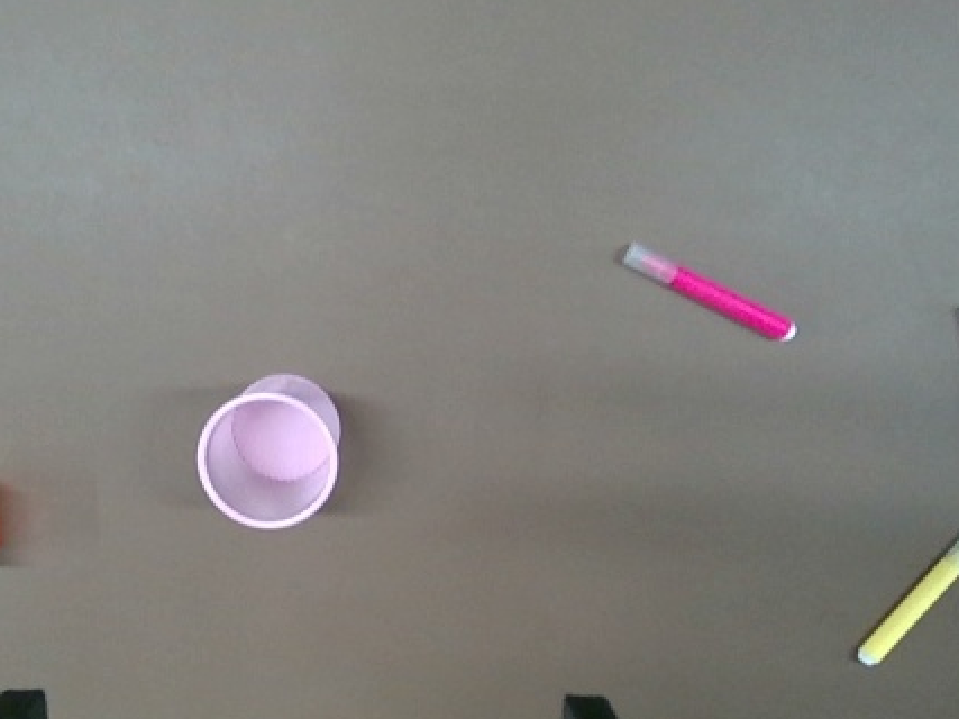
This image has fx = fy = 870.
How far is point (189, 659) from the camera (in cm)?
69.6
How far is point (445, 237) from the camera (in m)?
0.624
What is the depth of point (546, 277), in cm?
62.7
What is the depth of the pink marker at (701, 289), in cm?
62.1
